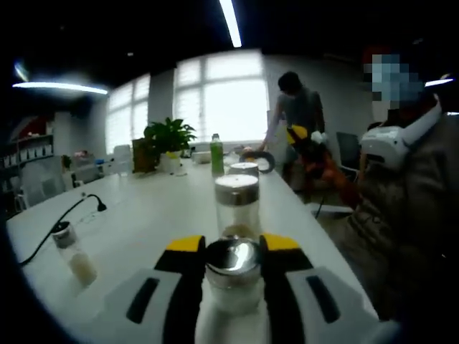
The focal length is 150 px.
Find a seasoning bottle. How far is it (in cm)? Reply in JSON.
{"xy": [237, 190], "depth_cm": 16.2}
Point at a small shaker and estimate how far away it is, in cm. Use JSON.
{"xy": [233, 274], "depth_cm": 8.2}
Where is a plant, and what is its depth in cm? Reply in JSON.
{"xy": [169, 136], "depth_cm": 88.9}
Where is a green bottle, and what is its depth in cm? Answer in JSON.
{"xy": [216, 145], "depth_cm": 71.7}
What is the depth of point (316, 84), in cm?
204.9
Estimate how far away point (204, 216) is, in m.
0.34
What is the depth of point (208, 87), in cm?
240.3
